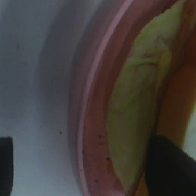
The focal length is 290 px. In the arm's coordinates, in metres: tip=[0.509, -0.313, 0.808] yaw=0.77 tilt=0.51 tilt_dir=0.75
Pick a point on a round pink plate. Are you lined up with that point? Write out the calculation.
Round pink plate: pixel (95, 105)
Where the gripper would land: (34, 109)
Offset right in the image ≈ 0.032 m
Offset up in the image ≈ 0.001 m
Image right, in the arm's axes = (cos(yaw), sin(yaw)) = (cos(0.77), sin(0.77)) = (0.718, 0.696)
Image up, in the arm's axes = (-sin(yaw), cos(yaw)) = (-0.696, 0.718)
Move = offset right · image right + offset up · image up = 0.032 · (0.718, 0.696) + 0.001 · (-0.696, 0.718) = (0.022, 0.023) m
Goal = tip + move = (0.509, -0.313) + (0.022, 0.023) = (0.531, -0.290) m
Distance to move = √(0.022² + 0.023²) = 0.032 m
Lined up (within 0.02 m)? 0.032 ≥ 0.02, so no
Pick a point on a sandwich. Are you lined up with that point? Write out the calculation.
Sandwich: pixel (138, 100)
Where the gripper would land: (34, 109)
Offset right in the image ≈ 0.052 m
Offset up in the image ≈ 0.005 m
Image right, in the arm's axes = (cos(yaw), sin(yaw)) = (cos(0.77), sin(0.77)) = (0.718, 0.696)
Image up, in the arm's axes = (-sin(yaw), cos(yaw)) = (-0.696, 0.718)
Move = offset right · image right + offset up · image up = 0.052 · (0.718, 0.696) + 0.005 · (-0.696, 0.718) = (0.034, 0.040) m
Goal = tip + move = (0.509, -0.313) + (0.034, 0.040) = (0.543, -0.273) m
Distance to move = √(0.034² + 0.040²) = 0.052 m
Lined up (within 0.02 m)? 0.052 ≥ 0.02, so no
